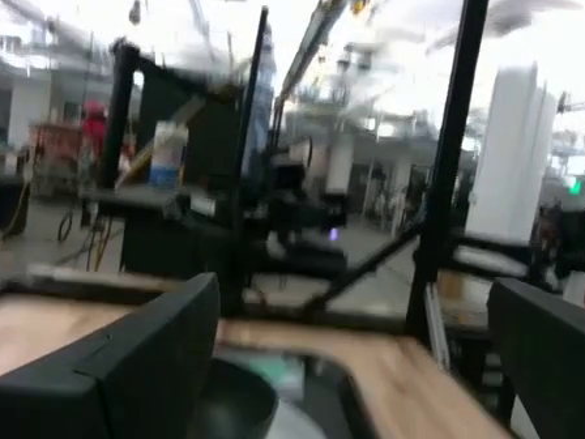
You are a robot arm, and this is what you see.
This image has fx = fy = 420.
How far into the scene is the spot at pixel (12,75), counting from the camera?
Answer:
Looks like 4.24 m.
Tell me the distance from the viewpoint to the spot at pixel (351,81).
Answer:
I'd estimate 4.36 m.
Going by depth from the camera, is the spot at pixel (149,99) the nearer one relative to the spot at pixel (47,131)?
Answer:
yes
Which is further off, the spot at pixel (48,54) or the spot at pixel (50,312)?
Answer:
The spot at pixel (48,54) is the farther one.
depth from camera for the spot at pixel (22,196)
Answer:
It's 3.82 m away.
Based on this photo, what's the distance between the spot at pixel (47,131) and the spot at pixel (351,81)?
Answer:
That's roughly 3.11 m.
